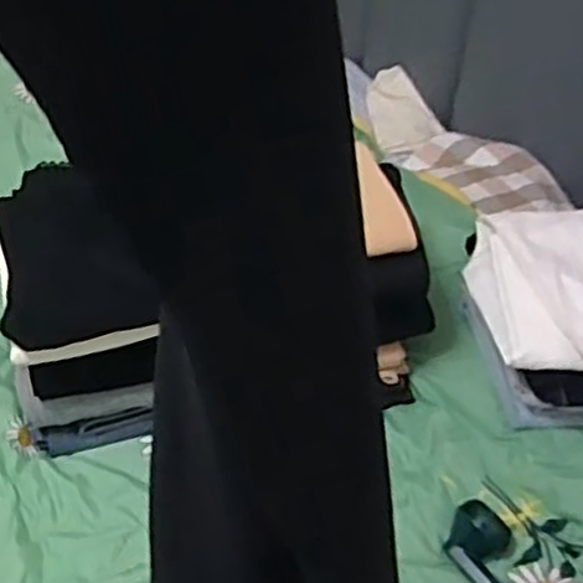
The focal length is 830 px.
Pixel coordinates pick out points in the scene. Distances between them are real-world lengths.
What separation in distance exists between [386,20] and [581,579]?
117.3 cm

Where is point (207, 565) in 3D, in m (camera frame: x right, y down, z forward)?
(-0.058, 0.188, 0.565)

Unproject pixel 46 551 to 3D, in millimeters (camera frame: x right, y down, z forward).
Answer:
(-305, 324, 1004)

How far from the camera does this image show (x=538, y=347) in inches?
43.33

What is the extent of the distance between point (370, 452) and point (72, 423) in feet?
2.344

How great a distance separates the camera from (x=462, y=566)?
1.042m

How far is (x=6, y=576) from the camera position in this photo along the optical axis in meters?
0.976

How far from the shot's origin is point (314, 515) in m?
0.493

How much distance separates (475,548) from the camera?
1.043 metres

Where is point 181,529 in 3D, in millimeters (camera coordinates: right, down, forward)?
(-75, 161, 556)

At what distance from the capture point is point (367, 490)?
1.647 ft

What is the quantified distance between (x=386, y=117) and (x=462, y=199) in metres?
0.387

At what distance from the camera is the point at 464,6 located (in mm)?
1583

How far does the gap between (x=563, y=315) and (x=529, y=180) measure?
464 mm

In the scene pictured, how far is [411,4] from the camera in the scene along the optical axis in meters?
1.699

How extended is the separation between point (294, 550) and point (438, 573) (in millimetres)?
588

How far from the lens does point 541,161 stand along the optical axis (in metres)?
1.570
